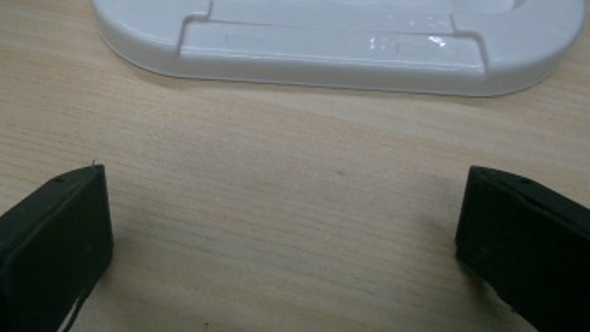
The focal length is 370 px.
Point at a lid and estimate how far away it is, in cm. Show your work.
Position in the image: (332, 18)
Edge pixels: (97, 22), (582, 22)
Size in the image = 582 - 97 = 485 px
Real size ~ 15.6 cm
Distance from the camera = focal length * real size / size in the image = 370 * 15.6 / 485 = 11.9 cm
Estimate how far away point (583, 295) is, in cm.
6.1
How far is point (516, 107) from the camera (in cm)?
11.9
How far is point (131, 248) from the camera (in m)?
0.098
